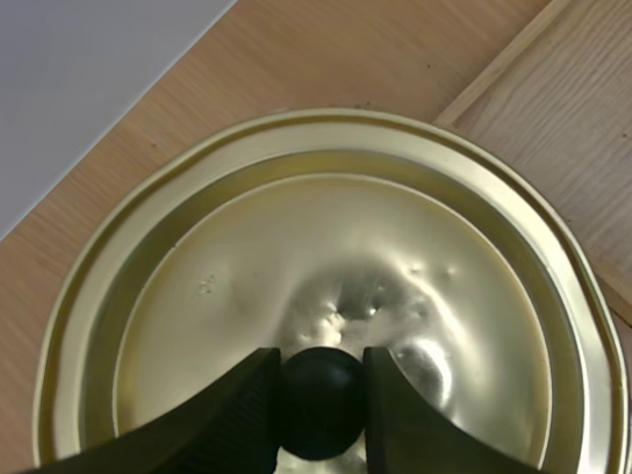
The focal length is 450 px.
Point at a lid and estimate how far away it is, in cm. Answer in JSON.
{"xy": [352, 230], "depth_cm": 14.3}
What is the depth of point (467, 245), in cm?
14.1
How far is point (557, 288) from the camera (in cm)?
13.5
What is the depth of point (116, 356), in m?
0.140
